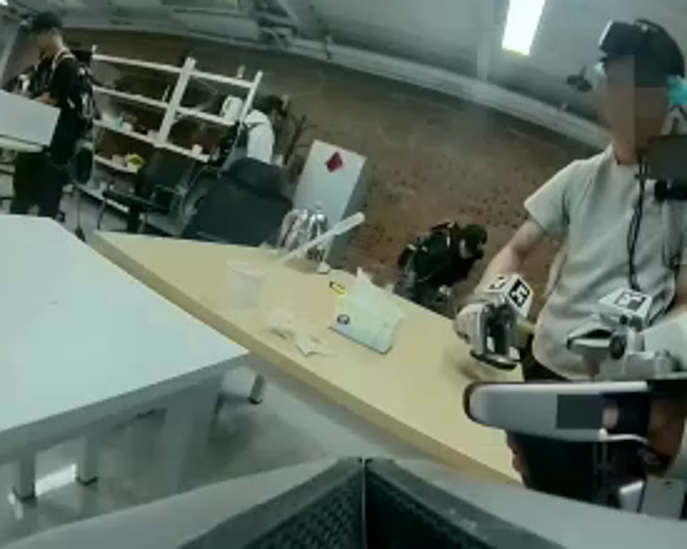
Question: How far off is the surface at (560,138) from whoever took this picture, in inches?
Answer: about 133.6 inches

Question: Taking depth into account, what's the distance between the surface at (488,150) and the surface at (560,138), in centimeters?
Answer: about 77.7 centimeters

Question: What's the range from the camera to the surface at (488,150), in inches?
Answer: about 139.9 inches

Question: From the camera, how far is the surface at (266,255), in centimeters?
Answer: about 125.3 centimeters

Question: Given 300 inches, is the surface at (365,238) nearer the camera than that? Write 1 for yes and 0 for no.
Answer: 1

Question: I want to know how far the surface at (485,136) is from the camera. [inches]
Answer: about 140.2 inches

